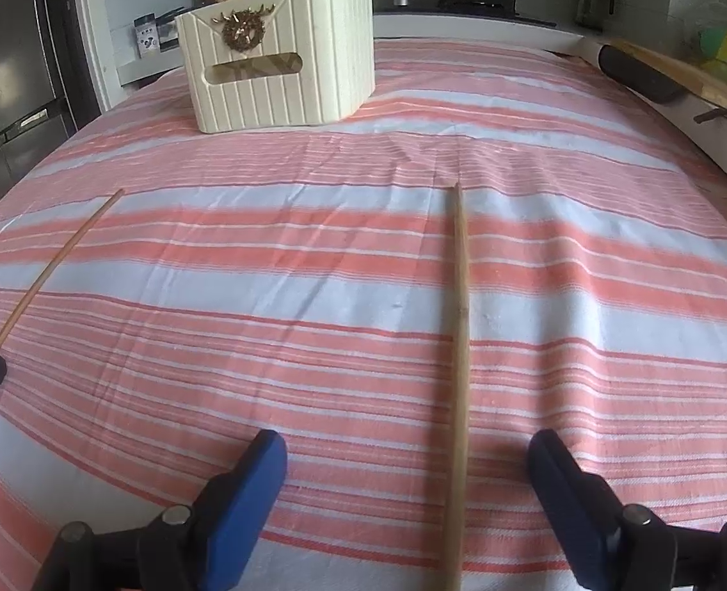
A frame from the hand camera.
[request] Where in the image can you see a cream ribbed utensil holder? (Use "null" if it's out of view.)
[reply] (283, 72)
